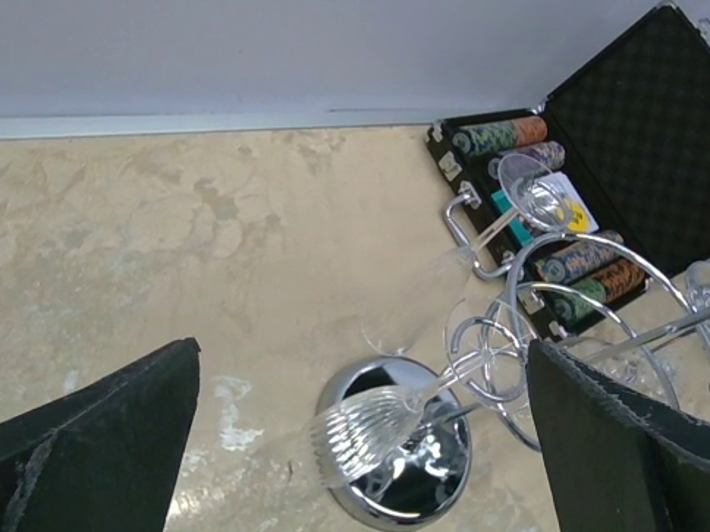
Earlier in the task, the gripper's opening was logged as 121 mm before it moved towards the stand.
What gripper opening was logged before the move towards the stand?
121 mm
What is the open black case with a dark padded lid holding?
It holds rows of colourful poker chips.
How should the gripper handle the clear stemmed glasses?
Grip them gently and move them slowly, since they look fragile and could break.
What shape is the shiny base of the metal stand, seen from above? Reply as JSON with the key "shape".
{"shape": "round"}
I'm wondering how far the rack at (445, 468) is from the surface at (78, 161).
~0.403 m.
